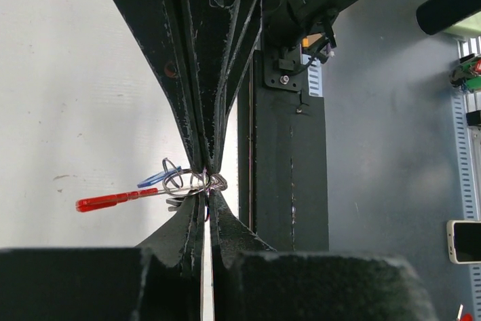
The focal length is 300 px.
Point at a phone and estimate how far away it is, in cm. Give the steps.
Position in the image: (469, 234)
Endpoints: (470, 221), (470, 262)
Size in pixels = 262 - 221 = 41 px
Actual size: about 7.8 cm
Depth = focal length * actual size / size in pixels = 300 * 7.8 / 41 = 57.1 cm
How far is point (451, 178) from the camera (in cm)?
58.3
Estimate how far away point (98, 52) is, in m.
0.387
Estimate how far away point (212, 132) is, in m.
0.124
